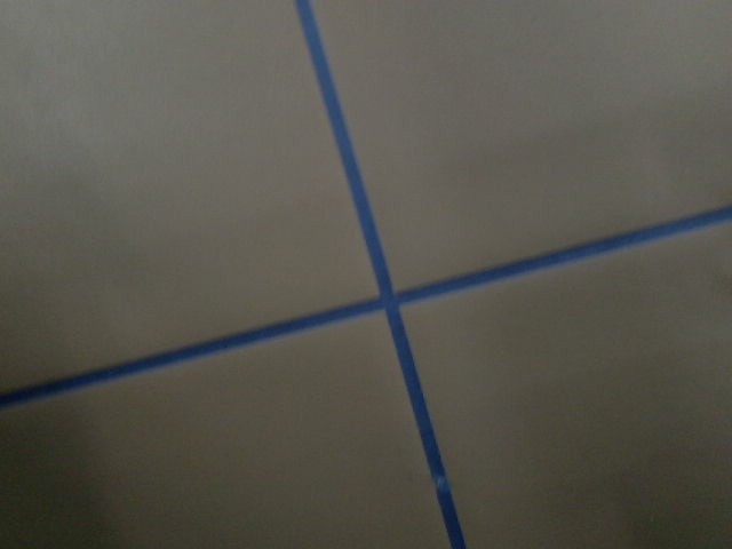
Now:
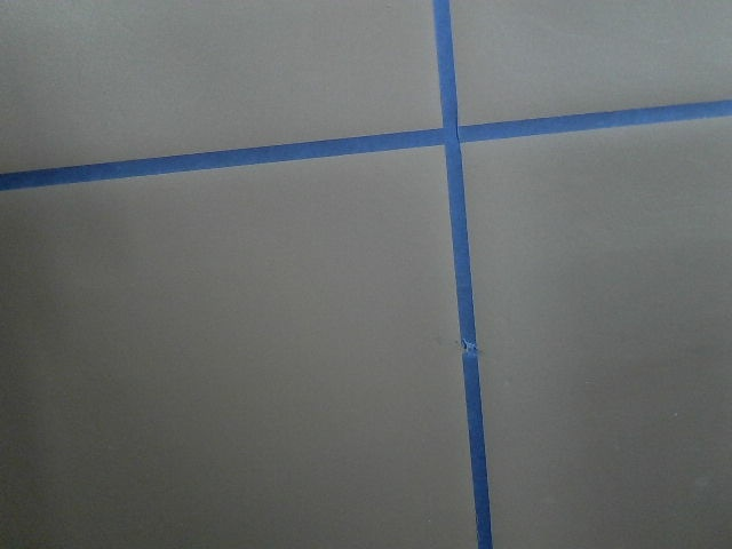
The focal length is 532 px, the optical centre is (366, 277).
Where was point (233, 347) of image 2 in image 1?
out of view
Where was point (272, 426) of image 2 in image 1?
out of view
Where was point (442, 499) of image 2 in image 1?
out of view
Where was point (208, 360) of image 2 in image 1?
out of view
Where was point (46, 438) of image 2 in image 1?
out of view
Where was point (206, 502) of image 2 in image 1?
out of view
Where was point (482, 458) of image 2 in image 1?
out of view
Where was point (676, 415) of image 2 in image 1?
out of view
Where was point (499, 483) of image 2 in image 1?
out of view
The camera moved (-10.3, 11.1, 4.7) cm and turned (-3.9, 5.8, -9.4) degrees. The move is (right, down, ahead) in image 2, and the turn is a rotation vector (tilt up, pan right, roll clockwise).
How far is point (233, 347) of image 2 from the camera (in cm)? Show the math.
Same point in image 1: out of view, so can't triangulate
Estimated depth ≈ 33.9 cm
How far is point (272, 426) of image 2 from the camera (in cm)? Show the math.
Same point in image 1: out of view, so can't triangulate
Estimated depth ≈ 34.6 cm
